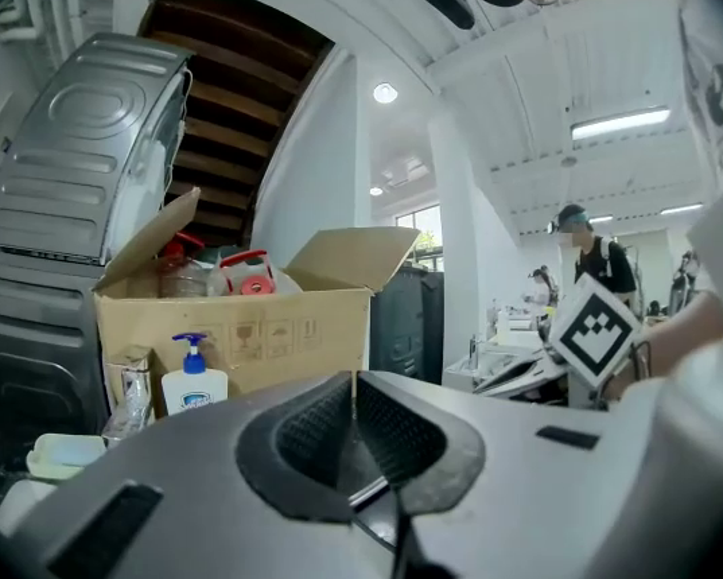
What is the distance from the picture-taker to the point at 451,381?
0.808m

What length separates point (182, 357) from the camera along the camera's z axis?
24.2cm

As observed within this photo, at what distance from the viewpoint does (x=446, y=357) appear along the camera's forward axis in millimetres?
1354

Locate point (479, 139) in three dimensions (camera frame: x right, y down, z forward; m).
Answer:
(1.480, -1.793, 1.912)

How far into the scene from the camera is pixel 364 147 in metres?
0.871

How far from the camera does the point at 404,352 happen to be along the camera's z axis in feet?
3.809

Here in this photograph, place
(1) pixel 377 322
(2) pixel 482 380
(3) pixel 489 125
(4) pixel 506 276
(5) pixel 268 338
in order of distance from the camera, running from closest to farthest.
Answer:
(5) pixel 268 338, (2) pixel 482 380, (1) pixel 377 322, (3) pixel 489 125, (4) pixel 506 276

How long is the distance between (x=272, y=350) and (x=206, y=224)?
7.458ft

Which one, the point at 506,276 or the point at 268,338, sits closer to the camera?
the point at 268,338

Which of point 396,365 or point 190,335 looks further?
point 396,365

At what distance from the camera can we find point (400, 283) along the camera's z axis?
1.173 m

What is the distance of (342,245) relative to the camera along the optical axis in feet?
2.490

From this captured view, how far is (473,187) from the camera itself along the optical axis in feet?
4.403

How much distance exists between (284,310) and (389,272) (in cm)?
29.3

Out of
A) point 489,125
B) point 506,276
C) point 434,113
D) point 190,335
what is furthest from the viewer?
point 506,276

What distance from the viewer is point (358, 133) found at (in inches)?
33.41

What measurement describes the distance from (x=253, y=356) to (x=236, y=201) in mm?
2162

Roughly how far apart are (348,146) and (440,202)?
88.4 centimetres

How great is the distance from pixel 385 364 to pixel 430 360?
19.69 inches

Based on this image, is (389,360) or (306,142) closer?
(389,360)

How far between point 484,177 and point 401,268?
8.255 ft

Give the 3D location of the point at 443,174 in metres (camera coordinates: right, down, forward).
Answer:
(0.667, -0.905, 1.415)

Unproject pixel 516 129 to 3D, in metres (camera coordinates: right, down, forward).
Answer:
(1.845, -1.800, 1.634)
